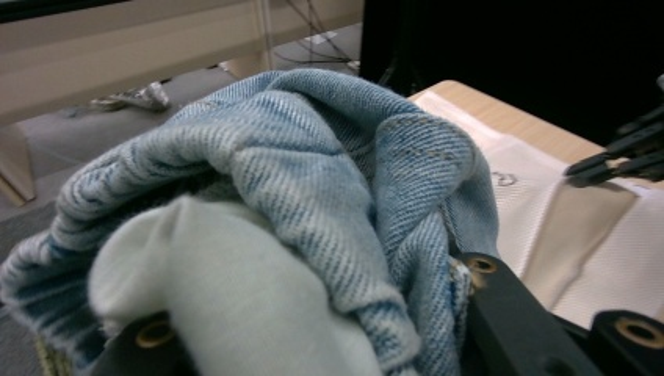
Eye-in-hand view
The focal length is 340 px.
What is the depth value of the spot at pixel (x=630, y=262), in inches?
17.0 inches
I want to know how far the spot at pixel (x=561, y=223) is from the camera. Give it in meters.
0.478 meters
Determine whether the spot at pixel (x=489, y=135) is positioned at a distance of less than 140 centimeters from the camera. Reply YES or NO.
YES
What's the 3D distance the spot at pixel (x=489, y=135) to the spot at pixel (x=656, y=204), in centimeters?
26.0 centimeters
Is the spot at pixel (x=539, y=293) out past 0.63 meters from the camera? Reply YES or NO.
NO
